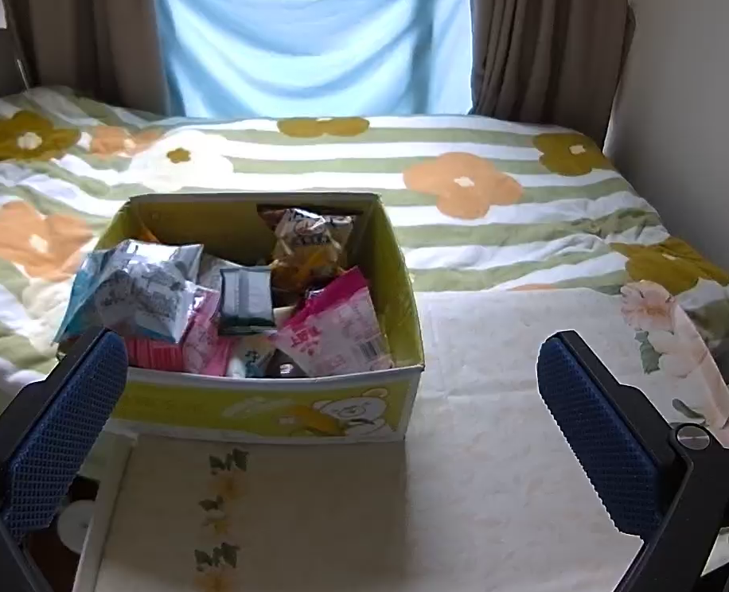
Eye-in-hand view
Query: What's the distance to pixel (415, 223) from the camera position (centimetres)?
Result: 106.0 cm.
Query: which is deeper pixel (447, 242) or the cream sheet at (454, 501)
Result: Pixel (447, 242).
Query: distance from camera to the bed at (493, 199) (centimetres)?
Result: 113.5 cm.
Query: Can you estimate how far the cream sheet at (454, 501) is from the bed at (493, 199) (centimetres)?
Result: 86.0 cm.
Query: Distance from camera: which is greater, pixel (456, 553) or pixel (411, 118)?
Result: Pixel (411, 118).
